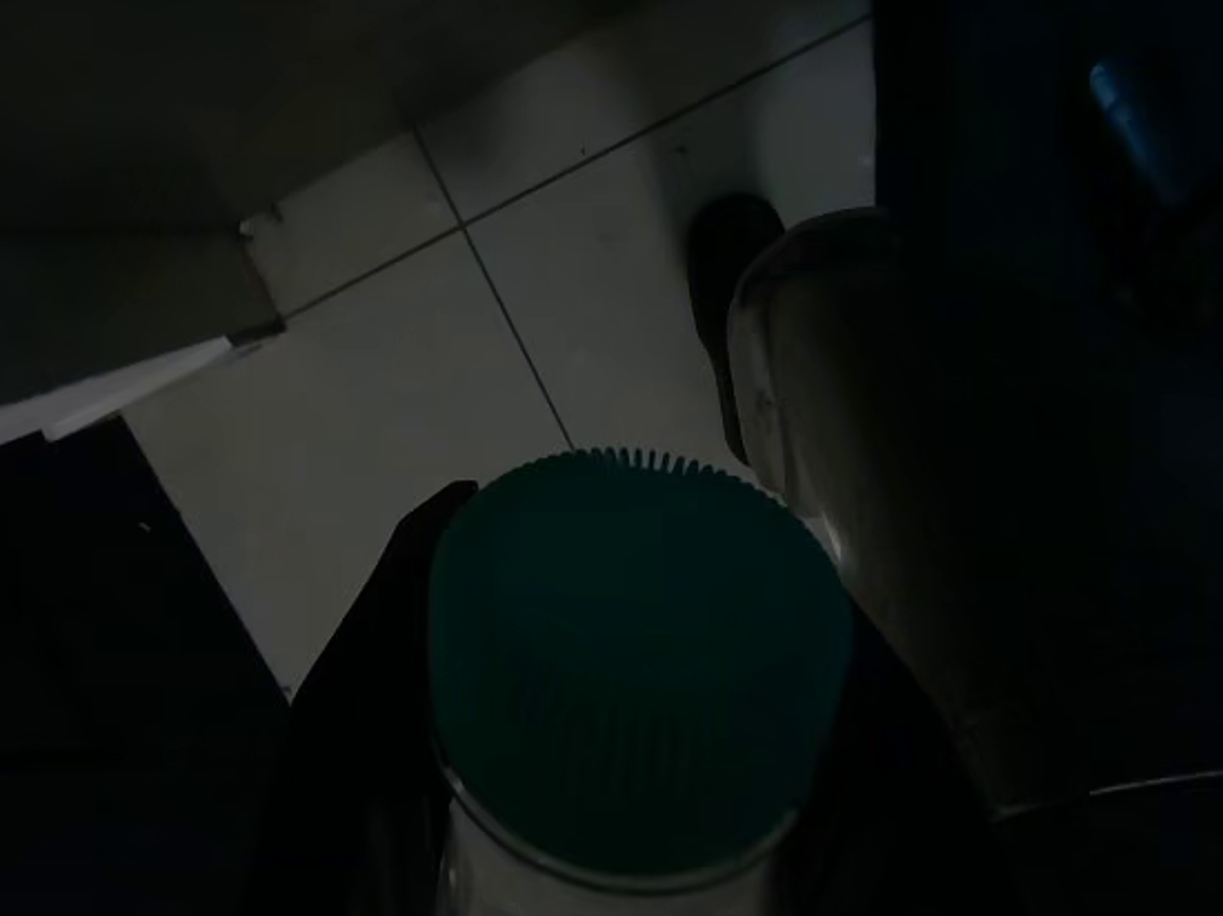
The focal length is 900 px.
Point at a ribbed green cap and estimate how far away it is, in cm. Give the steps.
Position in the image: (641, 621)
Edge pixels: (625, 875), (650, 453)
Size in the image = sqrt((650 - 625)**2 + (875 - 453)**2) = 423 px
True size ~ 3.4 cm
Distance = focal length * true size / size in the image = 900 * 3.4 / 423 = 7.2 cm
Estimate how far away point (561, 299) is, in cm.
62.0
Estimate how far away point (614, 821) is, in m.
0.06
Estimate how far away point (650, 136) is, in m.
0.59
